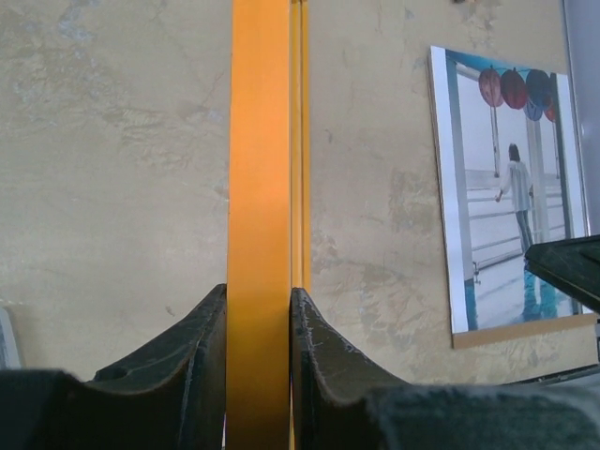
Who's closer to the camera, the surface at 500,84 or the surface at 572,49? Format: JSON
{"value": "surface at 500,84"}
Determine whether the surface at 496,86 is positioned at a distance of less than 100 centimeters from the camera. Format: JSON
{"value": true}
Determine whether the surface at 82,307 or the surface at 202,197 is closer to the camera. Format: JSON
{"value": "surface at 82,307"}
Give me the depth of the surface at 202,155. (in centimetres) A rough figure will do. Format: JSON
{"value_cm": 42}
